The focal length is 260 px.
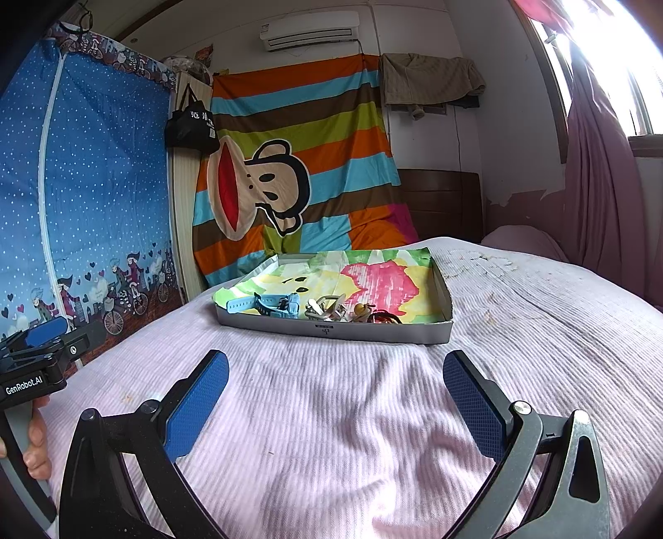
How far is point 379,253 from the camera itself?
521 mm

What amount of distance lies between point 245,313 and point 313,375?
0.490 ft

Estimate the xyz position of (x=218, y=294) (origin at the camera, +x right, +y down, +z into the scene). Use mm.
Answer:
(-184, 24, 380)

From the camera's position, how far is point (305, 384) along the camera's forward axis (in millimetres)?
241

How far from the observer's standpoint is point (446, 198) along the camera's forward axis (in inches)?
62.55

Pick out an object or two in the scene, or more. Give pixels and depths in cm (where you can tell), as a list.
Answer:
- shallow grey cardboard tray (331, 330): 32.0 cm
- pink pillow (522, 245): 89.3 cm
- blue watch (269, 306)
- wooden headboard (439, 203): 160.2 cm

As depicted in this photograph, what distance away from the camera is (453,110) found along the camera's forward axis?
145.2 cm

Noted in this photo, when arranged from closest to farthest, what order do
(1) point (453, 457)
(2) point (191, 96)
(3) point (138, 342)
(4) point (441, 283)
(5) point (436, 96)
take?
(1) point (453, 457), (3) point (138, 342), (4) point (441, 283), (2) point (191, 96), (5) point (436, 96)

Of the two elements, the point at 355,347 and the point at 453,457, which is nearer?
the point at 453,457

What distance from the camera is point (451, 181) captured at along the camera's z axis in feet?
5.121

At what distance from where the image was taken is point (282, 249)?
4.610 feet

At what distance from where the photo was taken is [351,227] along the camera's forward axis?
139.0 centimetres

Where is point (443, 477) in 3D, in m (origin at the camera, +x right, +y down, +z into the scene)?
(0.079, 0.142, 0.129)

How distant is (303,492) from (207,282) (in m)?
1.557

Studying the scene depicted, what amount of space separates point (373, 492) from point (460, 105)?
2.165 meters

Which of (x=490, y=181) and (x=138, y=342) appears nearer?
(x=138, y=342)

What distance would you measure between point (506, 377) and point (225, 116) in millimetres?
1921

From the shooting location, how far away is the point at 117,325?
2.310 feet
